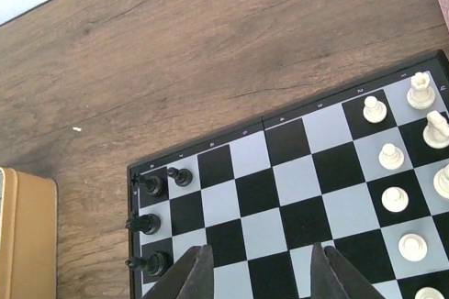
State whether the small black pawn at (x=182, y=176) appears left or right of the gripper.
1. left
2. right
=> 1. left
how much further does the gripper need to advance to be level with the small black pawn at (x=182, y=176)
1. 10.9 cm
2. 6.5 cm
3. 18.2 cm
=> 3. 18.2 cm
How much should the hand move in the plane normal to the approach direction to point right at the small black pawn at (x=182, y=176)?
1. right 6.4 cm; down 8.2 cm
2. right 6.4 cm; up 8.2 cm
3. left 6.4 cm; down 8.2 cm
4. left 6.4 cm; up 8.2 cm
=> 3. left 6.4 cm; down 8.2 cm
